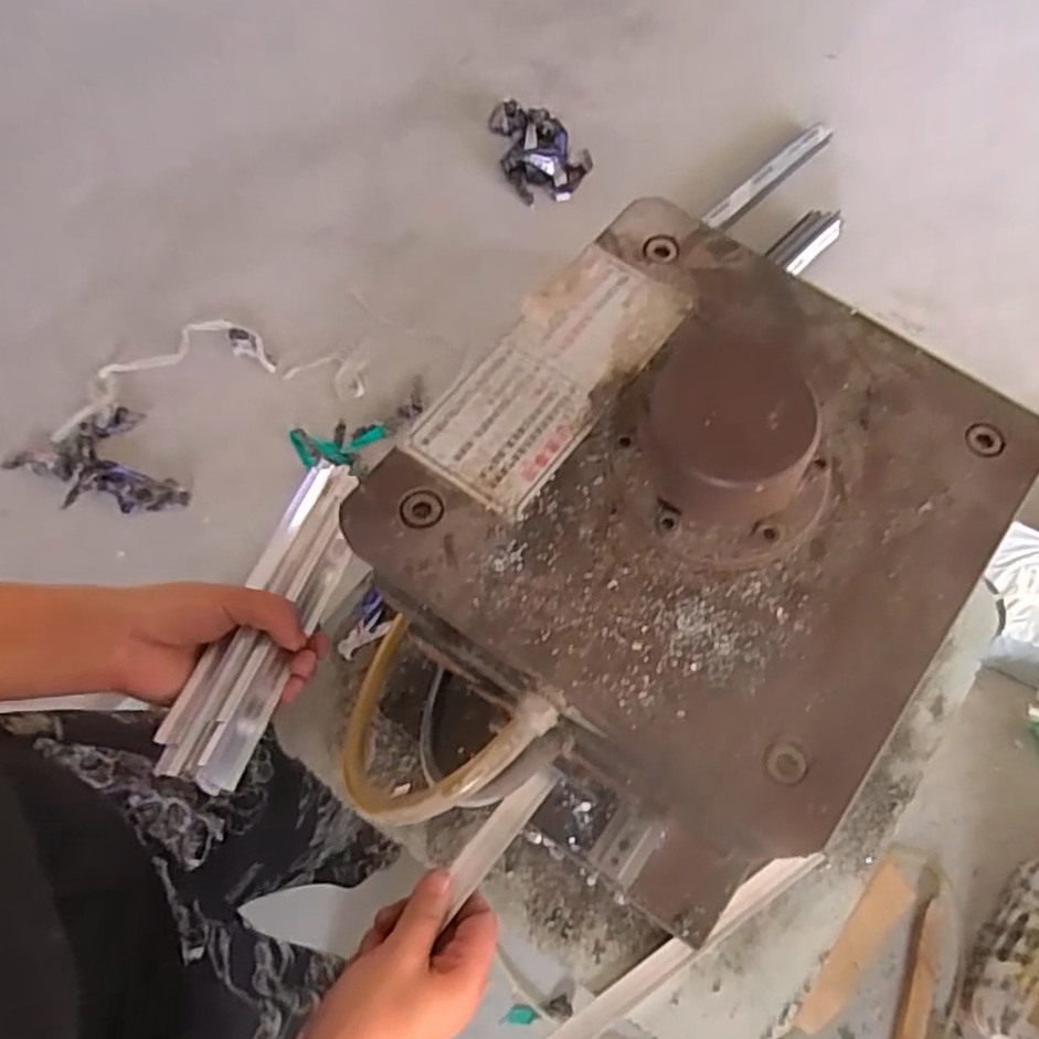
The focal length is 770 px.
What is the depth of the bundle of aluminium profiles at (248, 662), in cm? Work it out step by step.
Edge pixels: (348, 467), (185, 781)
Actual size ≈ 22.8 cm
Size in pixels = √((348 − 185)² + (781 − 467)²) = 354 px
Depth = focal length × actual size / size in pixels = 770 × 22.8 / 354 = 49.6 cm
